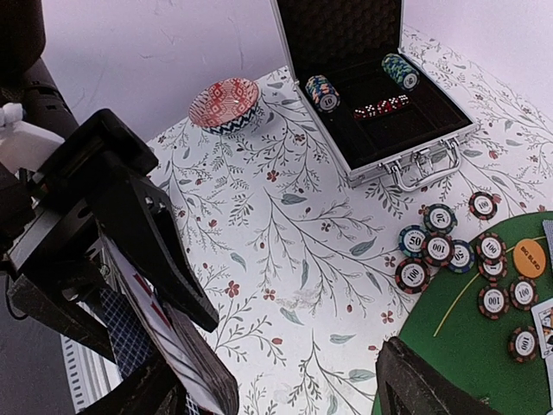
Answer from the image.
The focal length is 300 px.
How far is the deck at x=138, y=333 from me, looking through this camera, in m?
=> Approximately 0.115 metres.
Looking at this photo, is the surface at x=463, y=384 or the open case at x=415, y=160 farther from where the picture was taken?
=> The open case at x=415, y=160.
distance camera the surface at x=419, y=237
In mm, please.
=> Approximately 306 millimetres.
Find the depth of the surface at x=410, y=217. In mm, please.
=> Approximately 326 millimetres.
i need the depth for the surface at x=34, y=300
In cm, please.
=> Approximately 9.1 centimetres.
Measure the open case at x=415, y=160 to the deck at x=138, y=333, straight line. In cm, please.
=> Approximately 35.5 centimetres.
